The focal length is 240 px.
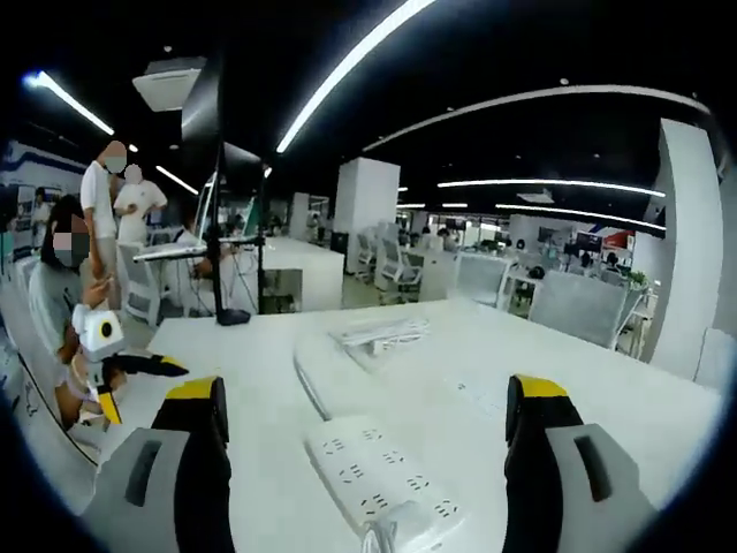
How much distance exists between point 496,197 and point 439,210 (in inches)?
50.20

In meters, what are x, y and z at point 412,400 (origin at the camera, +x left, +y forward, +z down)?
(-0.074, 0.355, 0.204)

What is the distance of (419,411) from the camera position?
325mm

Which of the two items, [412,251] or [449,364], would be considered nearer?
[449,364]

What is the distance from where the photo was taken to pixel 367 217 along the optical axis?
4.675 m

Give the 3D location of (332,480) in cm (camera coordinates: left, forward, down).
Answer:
(3.5, 17.8, 20.7)

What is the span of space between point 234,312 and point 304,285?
1557mm

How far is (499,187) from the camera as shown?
3984 millimetres

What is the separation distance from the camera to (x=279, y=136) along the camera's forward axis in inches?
145.46

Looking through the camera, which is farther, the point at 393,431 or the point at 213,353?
the point at 213,353

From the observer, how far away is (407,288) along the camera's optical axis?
3238 millimetres

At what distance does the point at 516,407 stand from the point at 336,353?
0.454m

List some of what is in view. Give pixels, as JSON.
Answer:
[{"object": "white power strip", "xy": [382, 498]}, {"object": "white desk", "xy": [610, 399]}, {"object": "white cable", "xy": [309, 386]}]

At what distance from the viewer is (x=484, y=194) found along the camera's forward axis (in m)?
4.290

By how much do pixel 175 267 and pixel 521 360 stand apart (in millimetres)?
1835

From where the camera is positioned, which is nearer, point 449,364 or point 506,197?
point 449,364

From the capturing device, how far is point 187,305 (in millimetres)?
1307

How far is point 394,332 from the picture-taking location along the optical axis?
0.539 metres
